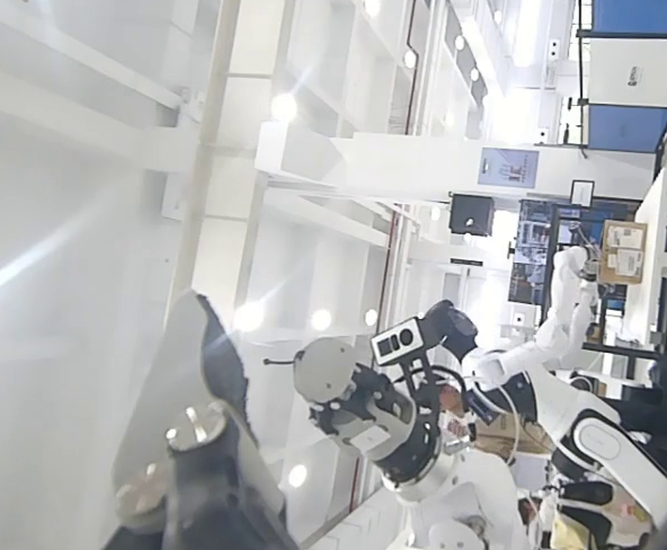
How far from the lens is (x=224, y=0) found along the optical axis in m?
6.862

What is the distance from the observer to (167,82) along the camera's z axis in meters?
7.090

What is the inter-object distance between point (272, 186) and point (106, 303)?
2.354 metres

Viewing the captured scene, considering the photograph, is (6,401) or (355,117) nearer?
(6,401)

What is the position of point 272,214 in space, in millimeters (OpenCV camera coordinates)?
(-661, -832, 7310)

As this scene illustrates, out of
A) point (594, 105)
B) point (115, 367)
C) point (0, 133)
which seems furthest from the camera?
point (115, 367)

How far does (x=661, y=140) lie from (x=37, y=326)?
678.0cm

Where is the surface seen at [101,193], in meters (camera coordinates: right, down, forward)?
(-2.433, -0.948, 6.714)

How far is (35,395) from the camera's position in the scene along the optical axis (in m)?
6.386

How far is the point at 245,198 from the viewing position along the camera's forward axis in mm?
6755

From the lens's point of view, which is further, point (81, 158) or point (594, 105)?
point (81, 158)

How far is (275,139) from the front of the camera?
639.5 cm

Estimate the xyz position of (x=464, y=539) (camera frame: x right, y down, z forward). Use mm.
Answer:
(126, 245, 456)

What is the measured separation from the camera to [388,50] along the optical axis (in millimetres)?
7915

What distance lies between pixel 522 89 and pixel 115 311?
247.47 inches

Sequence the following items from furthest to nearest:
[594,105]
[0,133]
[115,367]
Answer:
1. [115,367]
2. [0,133]
3. [594,105]

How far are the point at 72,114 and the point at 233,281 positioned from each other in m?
2.375

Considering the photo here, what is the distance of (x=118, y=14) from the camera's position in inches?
259.01

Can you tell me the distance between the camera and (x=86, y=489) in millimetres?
6931

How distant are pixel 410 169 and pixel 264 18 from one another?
8.973ft

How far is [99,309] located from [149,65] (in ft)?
9.664

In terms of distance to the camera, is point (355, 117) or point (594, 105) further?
point (355, 117)

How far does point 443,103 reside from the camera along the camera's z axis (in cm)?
815.8
